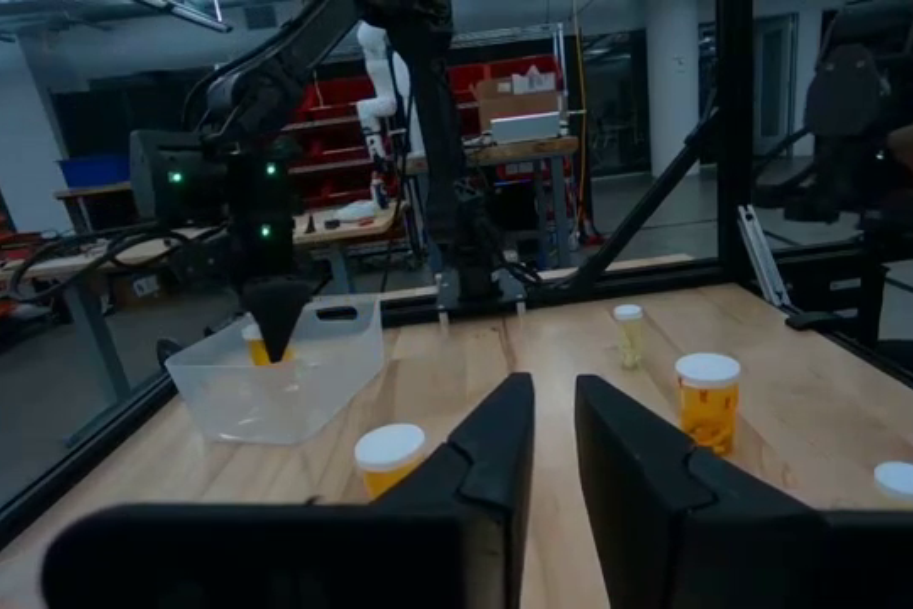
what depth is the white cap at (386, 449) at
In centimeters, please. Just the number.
34.6
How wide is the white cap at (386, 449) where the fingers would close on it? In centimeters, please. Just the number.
4.4
